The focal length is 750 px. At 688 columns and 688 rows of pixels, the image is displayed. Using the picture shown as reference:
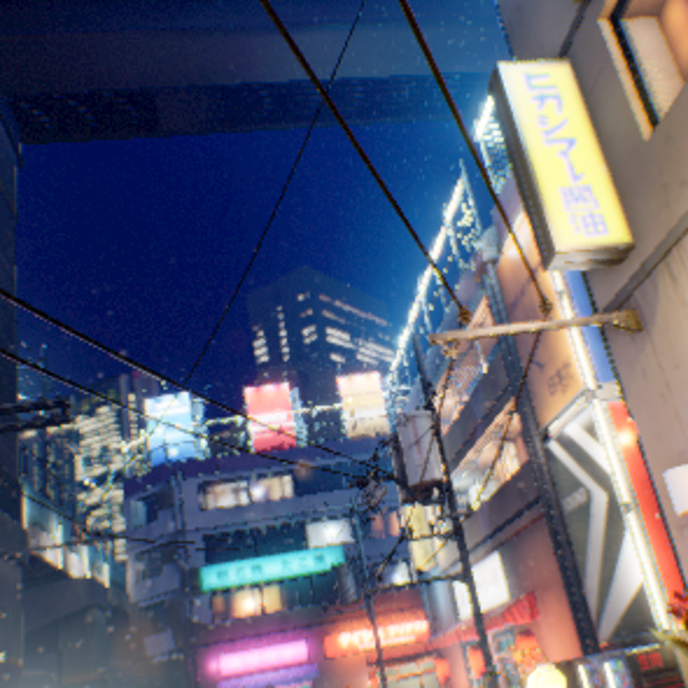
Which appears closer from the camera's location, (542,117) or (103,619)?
(542,117)

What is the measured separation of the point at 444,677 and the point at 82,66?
2569 centimetres

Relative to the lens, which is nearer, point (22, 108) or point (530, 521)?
point (530, 521)

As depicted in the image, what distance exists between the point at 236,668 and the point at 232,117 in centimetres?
2691

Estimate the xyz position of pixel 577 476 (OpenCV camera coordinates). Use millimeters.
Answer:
(4845, 2793, 15089)

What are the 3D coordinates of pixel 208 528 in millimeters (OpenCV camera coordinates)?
(-7344, 10248, 40673)

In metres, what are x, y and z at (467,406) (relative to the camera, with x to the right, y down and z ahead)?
(3.81, 2.00, 22.56)

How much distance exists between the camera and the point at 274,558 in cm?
4014

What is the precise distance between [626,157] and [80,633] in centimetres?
3349

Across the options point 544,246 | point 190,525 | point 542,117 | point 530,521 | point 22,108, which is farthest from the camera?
point 190,525

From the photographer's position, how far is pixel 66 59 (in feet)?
89.4

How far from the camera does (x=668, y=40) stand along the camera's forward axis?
787 cm

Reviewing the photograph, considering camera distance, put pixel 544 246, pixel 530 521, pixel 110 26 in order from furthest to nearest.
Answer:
pixel 110 26 > pixel 530 521 > pixel 544 246

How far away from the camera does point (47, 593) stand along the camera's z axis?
33.8 metres

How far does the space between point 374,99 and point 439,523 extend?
61.6 ft

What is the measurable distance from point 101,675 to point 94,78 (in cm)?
2531

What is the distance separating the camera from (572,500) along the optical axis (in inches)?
607

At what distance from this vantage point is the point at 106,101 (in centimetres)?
3139

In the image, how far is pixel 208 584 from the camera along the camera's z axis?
39.3m

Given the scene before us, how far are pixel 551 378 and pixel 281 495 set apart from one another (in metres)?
28.9

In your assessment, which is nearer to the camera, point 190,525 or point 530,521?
point 530,521

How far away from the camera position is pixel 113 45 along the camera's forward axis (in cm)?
2701

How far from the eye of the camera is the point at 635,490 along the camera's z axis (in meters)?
13.5
